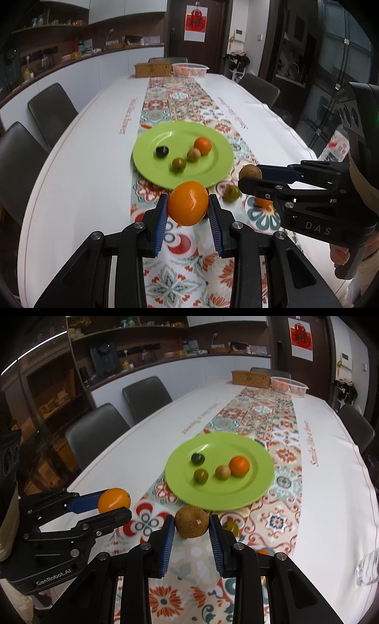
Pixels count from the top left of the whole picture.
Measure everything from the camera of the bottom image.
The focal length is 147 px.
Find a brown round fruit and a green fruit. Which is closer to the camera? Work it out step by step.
Brown round fruit: pixel (192, 524), depth ≈ 10.6 cm
Green fruit: pixel (200, 475), depth ≈ 25.9 cm
Comparison: 10.6 < 25.9
Answer: brown round fruit
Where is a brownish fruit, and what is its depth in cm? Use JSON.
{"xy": [222, 472], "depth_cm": 25.6}
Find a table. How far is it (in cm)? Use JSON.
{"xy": [147, 439], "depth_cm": 44.2}
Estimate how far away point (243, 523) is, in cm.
21.2
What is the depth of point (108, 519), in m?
0.105
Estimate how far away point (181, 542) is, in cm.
20.8
